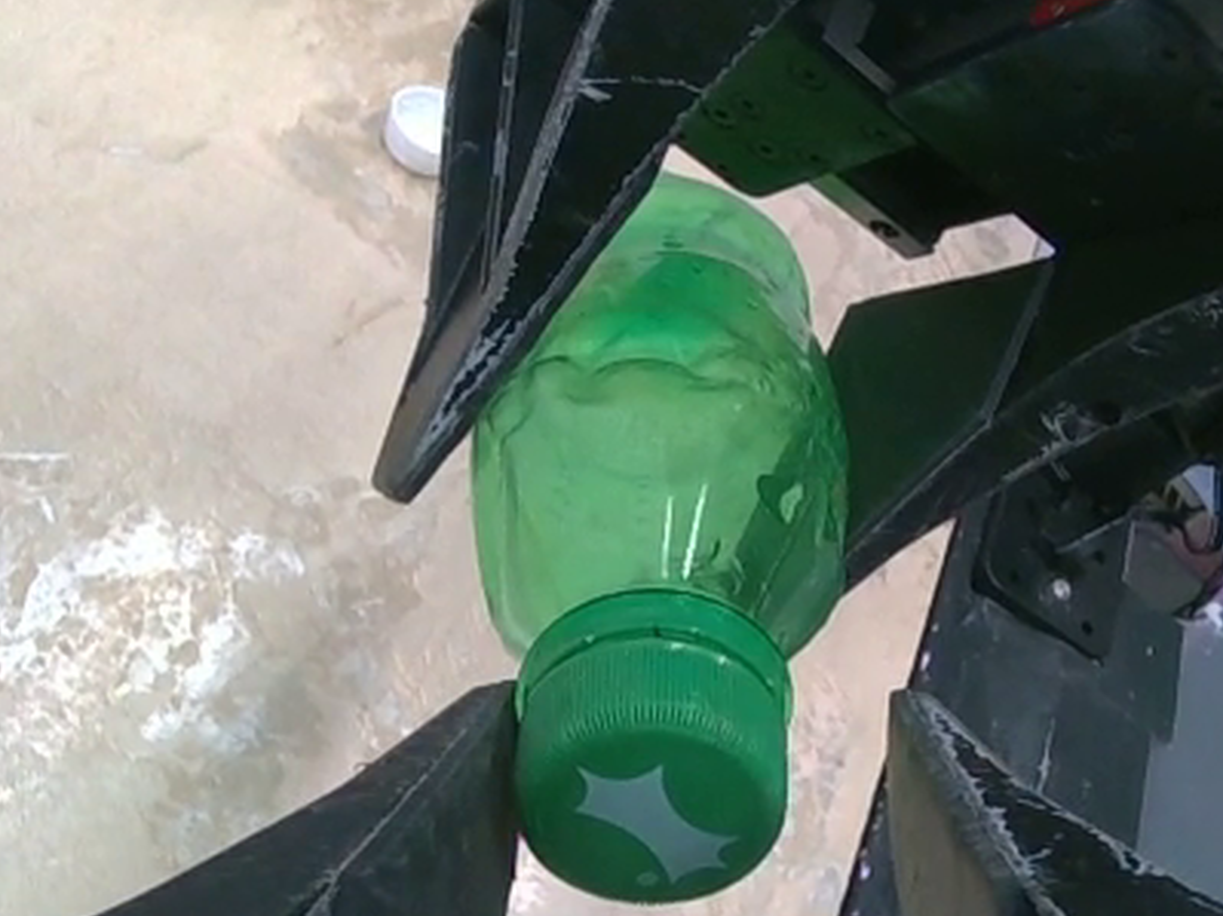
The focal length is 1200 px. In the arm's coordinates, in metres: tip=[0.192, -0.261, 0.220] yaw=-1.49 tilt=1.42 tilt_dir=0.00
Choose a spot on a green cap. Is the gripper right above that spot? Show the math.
Green cap: at (648, 690)
Where the gripper would land: (701, 715)
Gap right in the image: about -0.016 m
Gap up in the image: about -0.008 m (as if seen from straight overhead; perspective puts the point's pixel above the landing spot)
Image right, in the arm's axes = (cos(yaw), sin(yaw)) = (cos(-1.49), sin(-1.49)) = (0.081, -0.997)
Image up, in the arm's axes = (-sin(yaw), cos(yaw)) = (0.997, 0.081)
Move = gap right * image right + gap up * image up = -0.016 * (0.081, -0.997) + (-0.008) * (0.997, 0.081) = (-0.009, 0.015) m
Target = tip + move = (0.192, -0.261) + (-0.009, 0.015) = (0.183, -0.246) m
Length of the move = sqrt((-0.009)^2 + 0.015^2) = 0.017 m
Lined up (within 0.02 m)? 0.017 < 0.02, so yes
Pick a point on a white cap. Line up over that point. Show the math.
White cap: at (418, 108)
Where the gripper would land: (701, 715)
Gap right in the image: about -0.028 m
Gap up in the image: about 0.295 m
Image right, in the arm's axes = (cos(yaw), sin(yaw)) = (cos(-1.49), sin(-1.49)) = (0.081, -0.997)
Image up, in the arm's axes = (-sin(yaw), cos(yaw)) = (0.997, 0.081)
Move = gap right * image right + gap up * image up = -0.028 * (0.081, -0.997) + 0.295 * (0.997, 0.081) = (0.292, 0.052) m
Target = tip + move = (0.192, -0.261) + (0.292, 0.052) = (0.484, -0.209) m
Length of the move = sqrt(0.292^2 + 0.052^2) = 0.297 m
Lined up before moving (within 0.02 m)? 0.297 >= 0.02, so no
